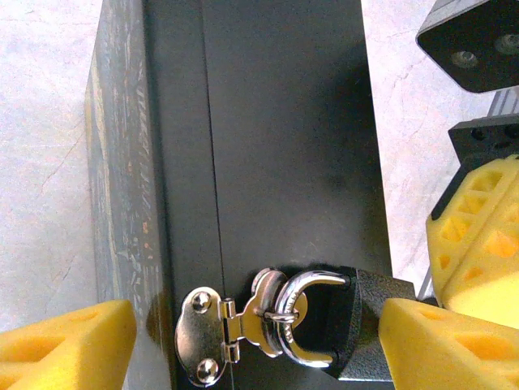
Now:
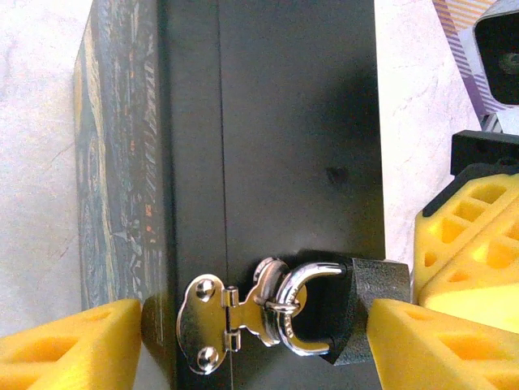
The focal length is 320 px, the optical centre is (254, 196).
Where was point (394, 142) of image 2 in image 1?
[399, 115]
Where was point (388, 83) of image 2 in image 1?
[384, 54]
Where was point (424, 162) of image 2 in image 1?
[435, 131]
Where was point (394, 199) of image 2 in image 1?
[407, 174]
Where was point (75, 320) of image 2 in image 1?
on the gripper
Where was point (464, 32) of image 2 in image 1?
out of view
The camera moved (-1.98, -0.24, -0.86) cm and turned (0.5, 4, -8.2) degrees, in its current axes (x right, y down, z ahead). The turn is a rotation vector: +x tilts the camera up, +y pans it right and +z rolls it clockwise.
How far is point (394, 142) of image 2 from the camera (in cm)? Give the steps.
Same point in image 1: (399, 115)
Lens distortion: small
With the camera's turn undone = (399, 115) rotated by (-0.5, -4, 8.2) degrees = (382, 140)
Parallax in x = 382 - 394 = -12 px
Pixels from centre = 382 - 254 = 128 px
Depth = (focal length * move right - pixels from centre * move ahead) / parallax = (320 * (-1.98) - 128 * (-0.86)) / (-12) = (-633.6 - (-110.08)) / (-12) = -523.52 / (-12) = 43.6 cm
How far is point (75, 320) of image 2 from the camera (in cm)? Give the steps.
Same point in image 1: it moves with the camera, so can't triangulate
Depth by eye ~ 7.6 cm
